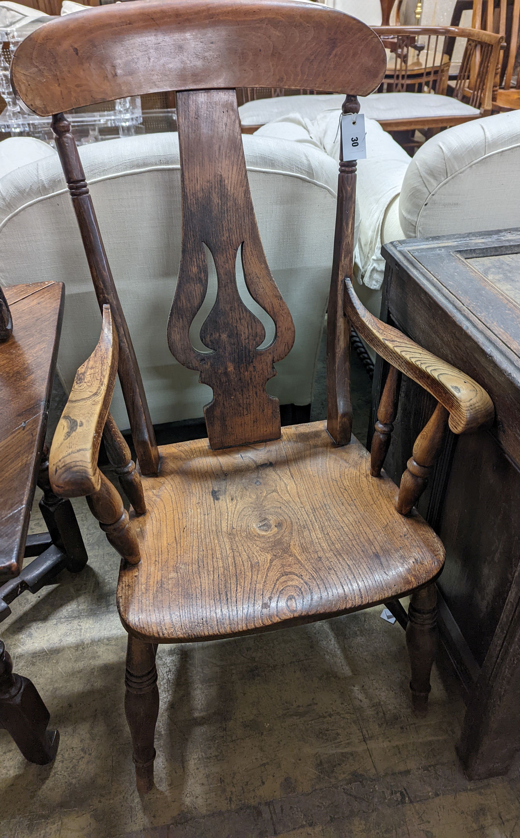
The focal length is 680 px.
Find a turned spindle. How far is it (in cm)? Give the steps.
Pixel: (334, 302)
Endpoints: (337, 442), (347, 98)
Apparent size = sqrt((347 - 337)^2 + (442 - 98)^2) = 344 px
Real size: about 49.9 cm
Distance from the camera = focal length * real size / apparent size = 680 * 49.9 / 344 = 98.6 cm
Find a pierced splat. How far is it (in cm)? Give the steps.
Pixel: (223, 240)
Endpoints: (203, 92), (243, 444)
Apparent size = sqrt((243 - 203)^2 + (444 - 92)^2) = 354 px
Real size: about 50.1 cm
Distance from the camera = focal length * real size / apparent size = 680 * 50.1 / 354 = 96.2 cm
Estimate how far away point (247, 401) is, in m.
1.025
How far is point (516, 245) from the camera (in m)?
0.993
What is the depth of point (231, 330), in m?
0.988
